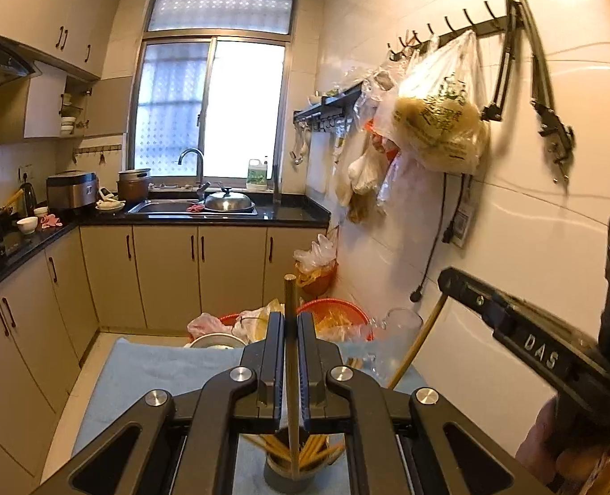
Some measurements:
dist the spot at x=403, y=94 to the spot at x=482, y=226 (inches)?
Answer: About 13.6 inches.
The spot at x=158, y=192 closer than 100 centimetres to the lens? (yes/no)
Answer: No.
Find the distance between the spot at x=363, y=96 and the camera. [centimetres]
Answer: About 76.9 centimetres.
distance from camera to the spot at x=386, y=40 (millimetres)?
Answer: About 836 millimetres.
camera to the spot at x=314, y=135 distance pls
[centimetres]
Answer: About 168.1 centimetres.
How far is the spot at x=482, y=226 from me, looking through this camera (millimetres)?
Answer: About 545 millimetres.
